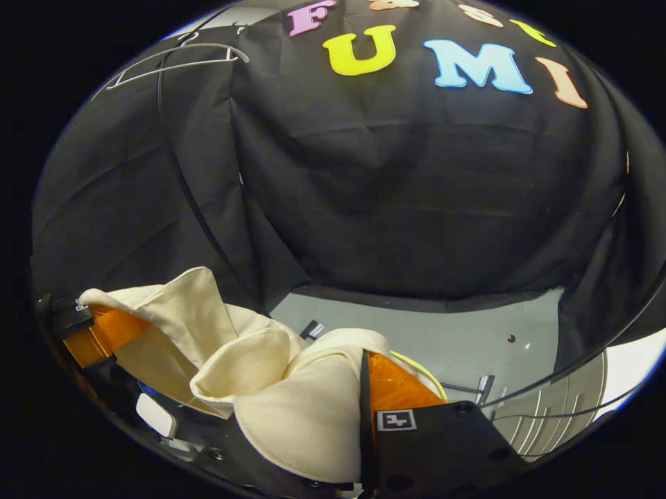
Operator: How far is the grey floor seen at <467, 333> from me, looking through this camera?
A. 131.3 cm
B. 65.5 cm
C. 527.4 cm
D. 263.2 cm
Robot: B
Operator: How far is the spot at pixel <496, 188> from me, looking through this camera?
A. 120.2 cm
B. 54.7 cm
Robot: B
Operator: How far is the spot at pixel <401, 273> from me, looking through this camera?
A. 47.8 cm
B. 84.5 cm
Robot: B
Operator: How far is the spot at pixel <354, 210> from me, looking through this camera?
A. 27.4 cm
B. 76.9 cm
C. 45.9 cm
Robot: B
